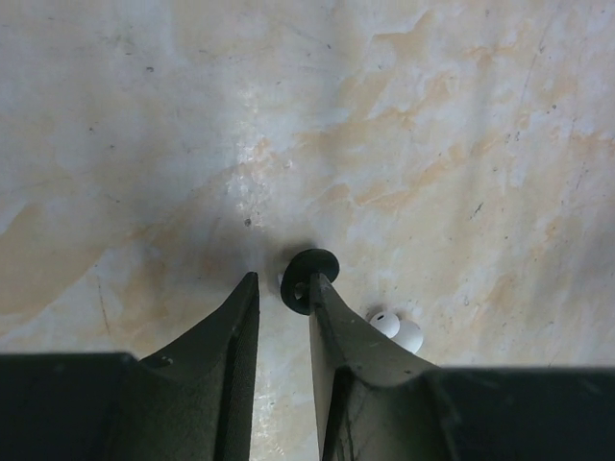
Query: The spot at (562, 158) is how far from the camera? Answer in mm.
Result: 231
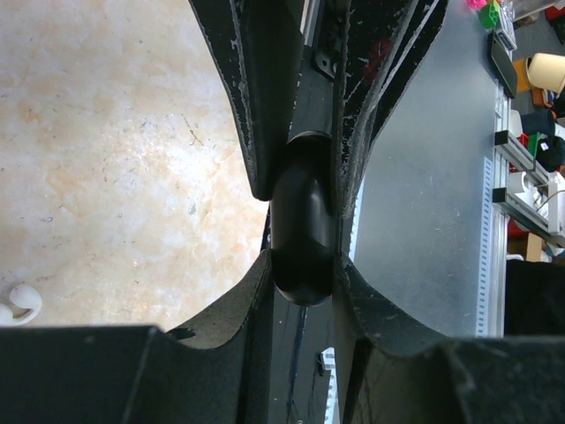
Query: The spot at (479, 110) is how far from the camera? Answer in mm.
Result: 725
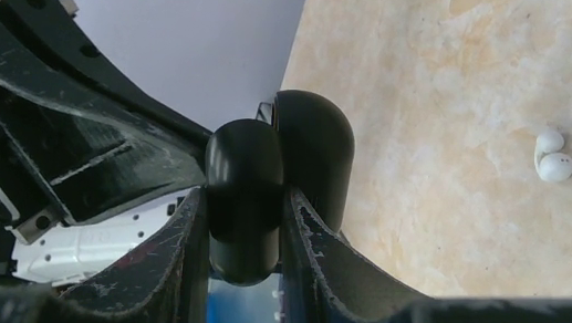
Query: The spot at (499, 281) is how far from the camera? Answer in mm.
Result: 301
